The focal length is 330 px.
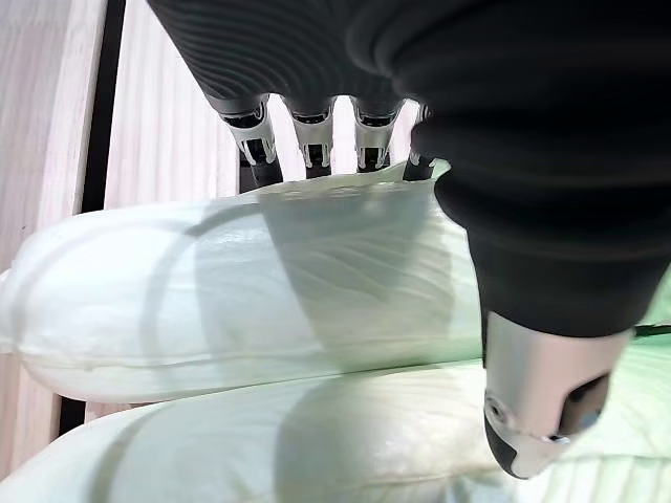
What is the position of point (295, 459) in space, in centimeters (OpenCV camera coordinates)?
(-1.4, 5.7, 9.9)

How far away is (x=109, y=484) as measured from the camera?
0.331 ft

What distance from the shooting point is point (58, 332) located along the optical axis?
4.38 inches

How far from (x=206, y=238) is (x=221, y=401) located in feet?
0.20

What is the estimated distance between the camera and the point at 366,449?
0.308 ft

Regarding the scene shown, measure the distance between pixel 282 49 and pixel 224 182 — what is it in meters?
0.11

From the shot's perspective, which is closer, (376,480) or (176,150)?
(376,480)

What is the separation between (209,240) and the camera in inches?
4.50

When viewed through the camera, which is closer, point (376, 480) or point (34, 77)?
point (376, 480)

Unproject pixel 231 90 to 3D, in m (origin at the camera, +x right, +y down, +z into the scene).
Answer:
(-0.030, -0.048, 0.089)

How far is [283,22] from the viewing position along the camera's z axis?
61 mm

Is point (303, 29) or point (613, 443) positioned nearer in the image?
point (303, 29)

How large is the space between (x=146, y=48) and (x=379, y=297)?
194mm

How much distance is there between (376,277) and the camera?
9.9 centimetres

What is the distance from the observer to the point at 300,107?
104 mm

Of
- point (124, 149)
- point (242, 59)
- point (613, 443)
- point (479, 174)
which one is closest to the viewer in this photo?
point (479, 174)

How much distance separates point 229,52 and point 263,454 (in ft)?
0.35

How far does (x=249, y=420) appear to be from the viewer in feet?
0.37

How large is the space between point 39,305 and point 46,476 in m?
0.05

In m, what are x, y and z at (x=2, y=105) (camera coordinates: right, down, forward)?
(-0.173, -0.084, 0.166)

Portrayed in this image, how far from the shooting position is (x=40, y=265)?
0.11 meters

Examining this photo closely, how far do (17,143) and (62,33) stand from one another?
68mm

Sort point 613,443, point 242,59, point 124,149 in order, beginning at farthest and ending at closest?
point 124,149
point 613,443
point 242,59
